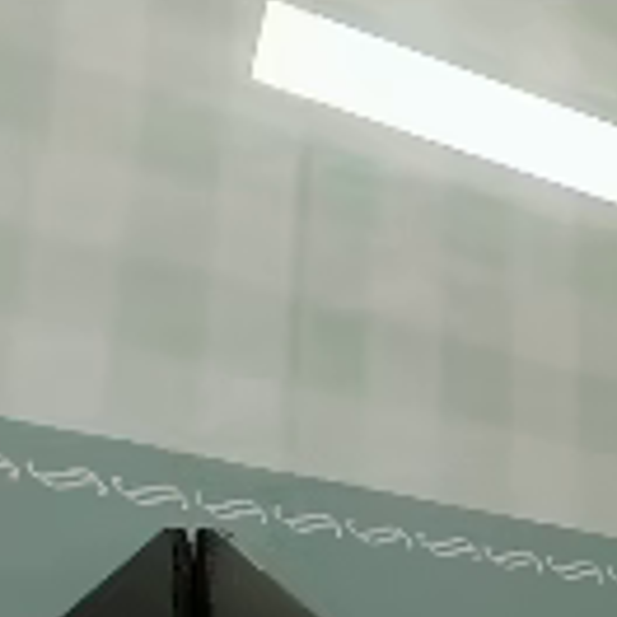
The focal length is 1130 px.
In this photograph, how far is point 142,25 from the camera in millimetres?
497

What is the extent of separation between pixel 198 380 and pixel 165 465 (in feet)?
0.127

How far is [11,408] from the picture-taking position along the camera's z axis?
41.4 cm

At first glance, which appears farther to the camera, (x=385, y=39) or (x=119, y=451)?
(x=385, y=39)

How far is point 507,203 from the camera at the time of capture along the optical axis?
0.569m

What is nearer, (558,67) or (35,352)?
(35,352)

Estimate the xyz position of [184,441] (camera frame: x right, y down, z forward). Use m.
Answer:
(-0.049, 0.053, 0.445)

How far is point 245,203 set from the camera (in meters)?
0.494

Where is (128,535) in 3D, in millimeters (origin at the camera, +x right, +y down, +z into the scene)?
(-68, 87, 421)

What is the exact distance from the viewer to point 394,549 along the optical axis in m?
0.477

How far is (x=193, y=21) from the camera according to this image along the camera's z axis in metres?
0.511

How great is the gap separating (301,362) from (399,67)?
167 mm

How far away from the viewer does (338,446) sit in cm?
47.9

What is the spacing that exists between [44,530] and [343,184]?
21.5 cm

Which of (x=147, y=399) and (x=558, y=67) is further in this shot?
(x=558, y=67)

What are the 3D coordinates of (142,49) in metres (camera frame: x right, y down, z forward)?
(-0.072, -0.113, 0.493)

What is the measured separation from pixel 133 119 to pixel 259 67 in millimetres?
72

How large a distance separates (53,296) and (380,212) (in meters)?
0.167

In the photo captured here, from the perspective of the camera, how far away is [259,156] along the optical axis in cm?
50.6

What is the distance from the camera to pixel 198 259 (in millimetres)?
474

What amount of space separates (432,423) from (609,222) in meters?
0.167
